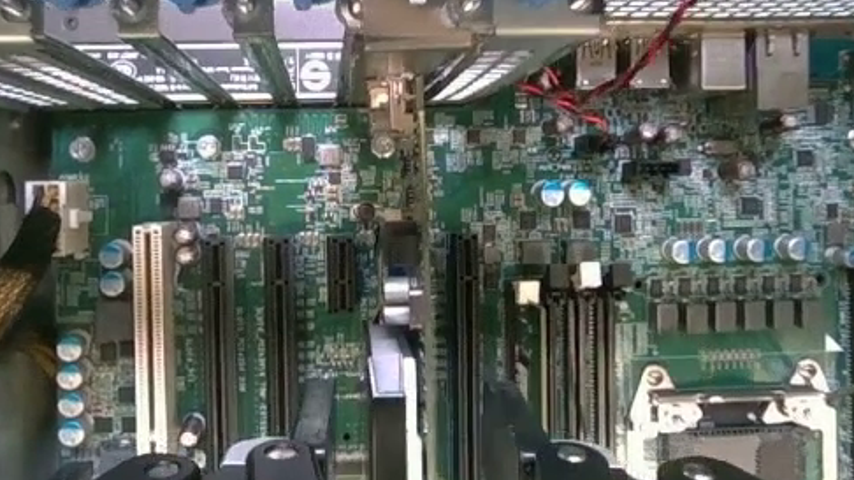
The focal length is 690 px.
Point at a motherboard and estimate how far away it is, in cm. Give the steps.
Position in the image: (651, 266)
Edge pixels: (61, 370), (851, 293)
Apparent span = sqrt((851 - 61)**2 + (370 - 293)**2) = 794 px
Real span ~ 27.3 cm
Distance from the camera = focal length * real span / apparent span = 690 * 27.3 / 794 = 23.7 cm
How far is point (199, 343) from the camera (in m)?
0.229
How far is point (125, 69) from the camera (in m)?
0.159
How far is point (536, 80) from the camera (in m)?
0.222
